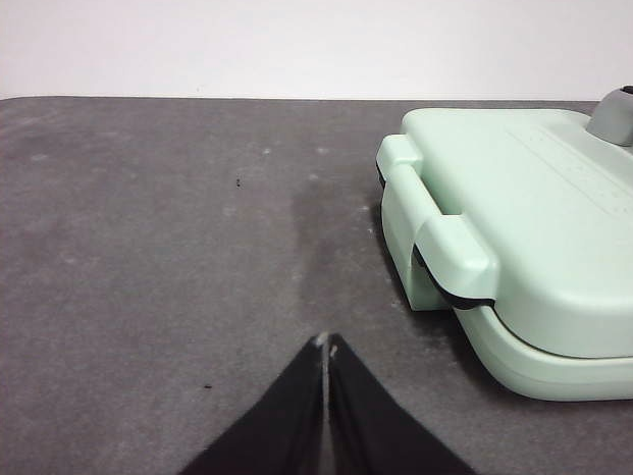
The griddle at <523, 240> is at a depth of 22.3cm.
In this image, the depth of the point at <255, 258> is roughly 35.2cm.
The nearer to the camera, of the point at <482, 407> and the point at <568, 31>, is the point at <482, 407>.
From where the picture was taken, the point at <291, 433> is about 7.7cm away.
The depth of the point at <214, 152> is 52.0cm.
From the lens, the point at <94, 376> is about 25.7cm away.
The camera sees the point at <615, 431> at a depth of 23.2cm.
